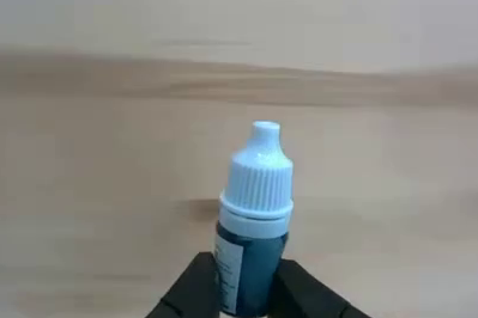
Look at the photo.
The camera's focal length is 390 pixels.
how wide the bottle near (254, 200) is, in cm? 1.6 cm
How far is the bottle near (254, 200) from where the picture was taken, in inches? 3.4 in
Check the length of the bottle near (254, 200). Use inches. 1.9 in
